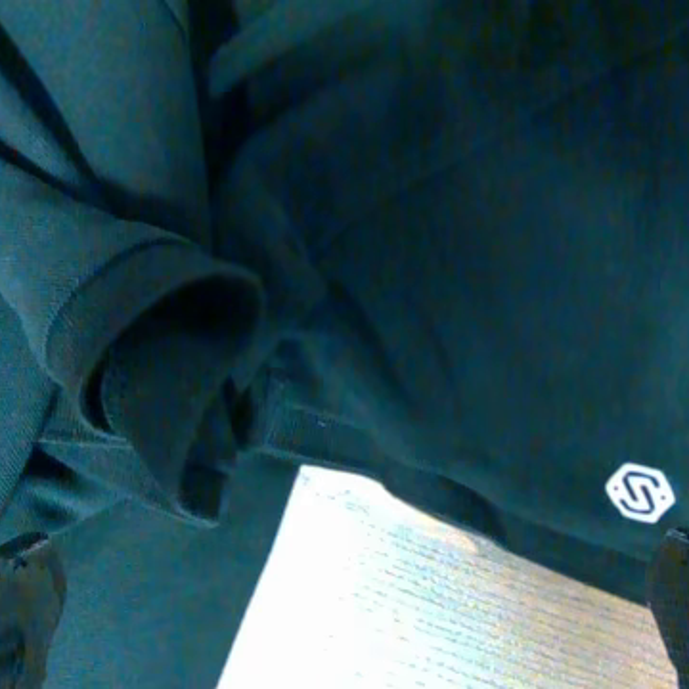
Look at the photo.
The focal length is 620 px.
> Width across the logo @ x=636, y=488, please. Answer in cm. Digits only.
2
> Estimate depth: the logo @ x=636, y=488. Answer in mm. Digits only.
189
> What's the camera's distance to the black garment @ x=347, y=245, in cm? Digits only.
18
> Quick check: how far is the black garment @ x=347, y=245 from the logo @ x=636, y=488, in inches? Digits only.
4
